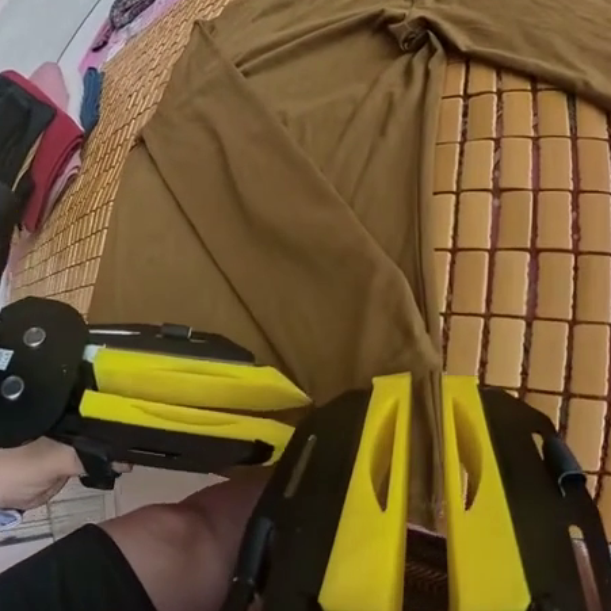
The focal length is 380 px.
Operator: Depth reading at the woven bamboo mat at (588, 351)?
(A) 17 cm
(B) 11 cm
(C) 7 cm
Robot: A
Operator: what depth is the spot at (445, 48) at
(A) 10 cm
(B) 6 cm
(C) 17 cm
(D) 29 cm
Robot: D
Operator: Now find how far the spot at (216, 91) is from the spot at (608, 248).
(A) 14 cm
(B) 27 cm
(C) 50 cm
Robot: C
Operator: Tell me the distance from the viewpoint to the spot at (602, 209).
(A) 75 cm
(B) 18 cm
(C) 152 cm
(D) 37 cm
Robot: B
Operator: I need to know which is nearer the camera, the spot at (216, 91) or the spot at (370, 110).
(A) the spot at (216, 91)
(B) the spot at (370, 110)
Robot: B
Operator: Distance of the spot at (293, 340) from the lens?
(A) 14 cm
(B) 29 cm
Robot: B
